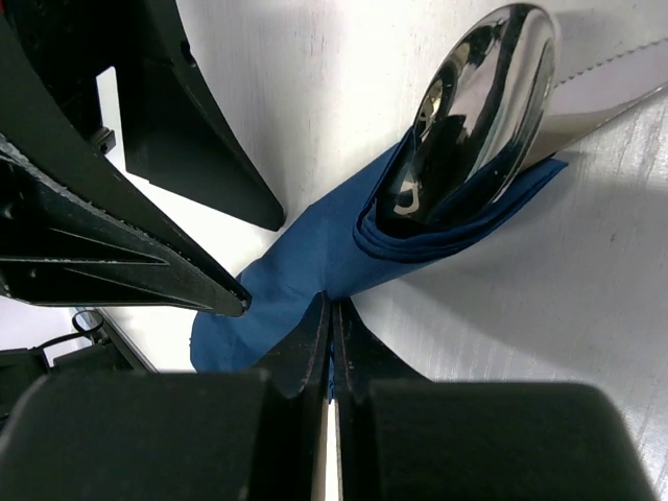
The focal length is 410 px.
Query: Could you estimate how far pixel column 459, row 24 is from the camera in centimeters?
Result: Approximately 11.4 cm.
Query: What distance is pixel column 144, row 327 from the camera at in centimeters?
Result: Roughly 41.2 cm from the viewpoint.
Query: Which one's further back, the spoon bowl located at column 481, row 116 or the napkin located at column 313, row 261?
Result: The napkin.
Query: Can you see whether pixel column 262, row 304 or pixel column 116, row 285 is farther from the camera?
Result: The farther one is pixel column 262, row 304.
Query: Pixel column 508, row 260 nearer to the lens than pixel column 508, row 55? Return a boolean.
Result: False
Query: Could you estimate how far pixel column 427, row 170 is from the camera in centimeters?
Result: 10.7 cm.
Query: Estimate the true distance between the spoon bowl located at column 481, row 116 and pixel column 508, row 260. In centimeters, please.
Result: Roughly 4.8 cm.
Query: distance pixel column 427, row 170 and pixel column 116, row 285
In centimeters, please.
Result: 11.9 cm
